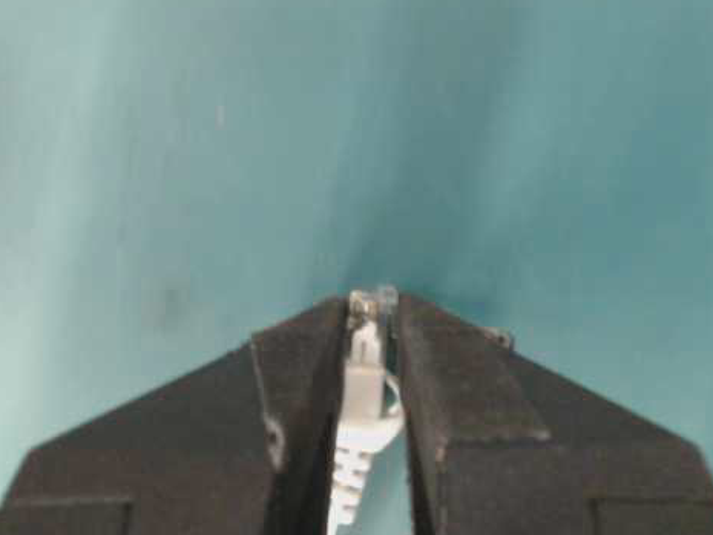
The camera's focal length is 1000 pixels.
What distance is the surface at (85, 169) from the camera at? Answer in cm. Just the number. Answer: 17.0
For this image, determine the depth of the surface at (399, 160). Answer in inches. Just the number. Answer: 6.6
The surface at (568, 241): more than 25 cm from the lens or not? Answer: No
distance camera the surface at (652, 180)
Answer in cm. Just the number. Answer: 16.2
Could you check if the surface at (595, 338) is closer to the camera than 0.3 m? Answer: Yes
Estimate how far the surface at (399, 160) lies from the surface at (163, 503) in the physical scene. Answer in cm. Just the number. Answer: 10.0
